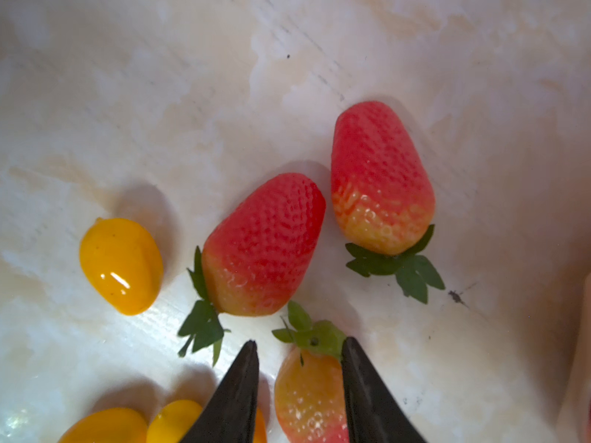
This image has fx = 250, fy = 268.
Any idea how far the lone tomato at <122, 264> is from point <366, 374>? 0.095 m
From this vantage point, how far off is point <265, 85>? 0.114 m
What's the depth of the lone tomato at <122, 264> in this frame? 0.098 m
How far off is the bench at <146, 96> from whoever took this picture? 0.111 m
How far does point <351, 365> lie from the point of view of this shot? 0.086 m
